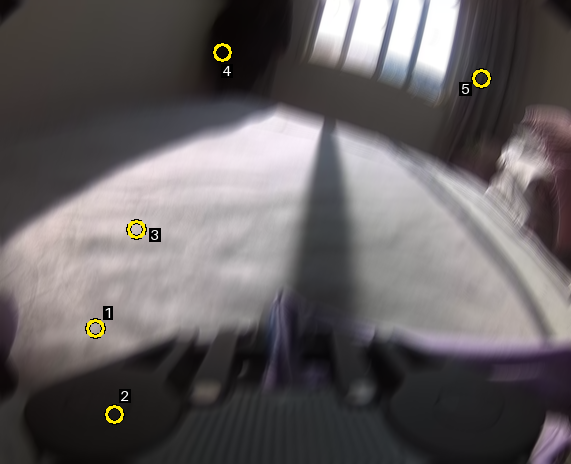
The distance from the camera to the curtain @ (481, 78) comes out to 4.7 ft.
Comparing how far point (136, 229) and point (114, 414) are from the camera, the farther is point (136, 229).
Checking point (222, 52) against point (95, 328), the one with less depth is point (95, 328).
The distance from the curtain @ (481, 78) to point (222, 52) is 7.3 ft.
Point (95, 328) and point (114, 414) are 0.4 ft apart.
